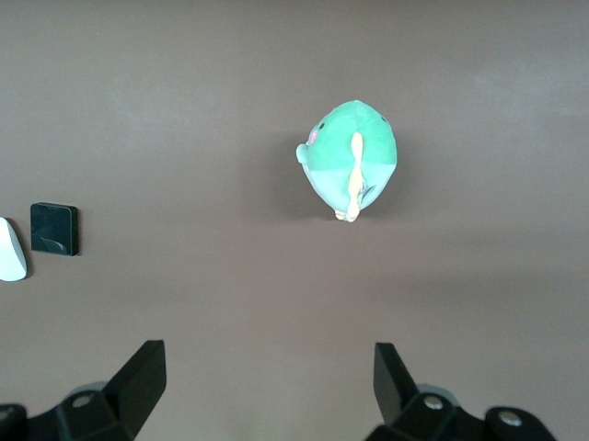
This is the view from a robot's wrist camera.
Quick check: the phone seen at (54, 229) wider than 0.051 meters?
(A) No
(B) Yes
(B) Yes
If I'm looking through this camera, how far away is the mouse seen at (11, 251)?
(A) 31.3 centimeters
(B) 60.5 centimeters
(B) 60.5 centimeters
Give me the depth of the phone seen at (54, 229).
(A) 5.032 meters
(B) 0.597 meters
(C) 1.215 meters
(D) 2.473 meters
(B) 0.597 meters
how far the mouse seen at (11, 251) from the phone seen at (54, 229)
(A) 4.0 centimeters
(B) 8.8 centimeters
(B) 8.8 centimeters
